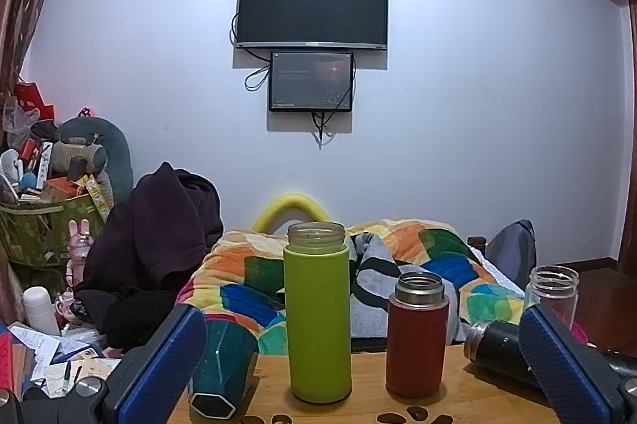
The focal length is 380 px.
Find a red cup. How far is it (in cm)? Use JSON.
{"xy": [416, 338], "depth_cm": 34.5}
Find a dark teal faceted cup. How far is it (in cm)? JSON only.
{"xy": [222, 373], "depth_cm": 30.5}
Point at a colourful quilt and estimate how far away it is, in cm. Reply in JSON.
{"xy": [441, 247], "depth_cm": 106.1}
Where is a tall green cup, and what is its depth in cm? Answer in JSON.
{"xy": [318, 325], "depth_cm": 33.6}
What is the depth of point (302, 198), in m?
1.88
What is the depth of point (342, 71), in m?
1.75
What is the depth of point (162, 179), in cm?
97.5
